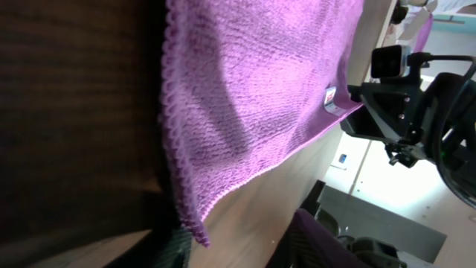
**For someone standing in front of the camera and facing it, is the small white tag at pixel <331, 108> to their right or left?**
Left

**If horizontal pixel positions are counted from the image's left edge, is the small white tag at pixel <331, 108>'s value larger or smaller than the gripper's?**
Larger

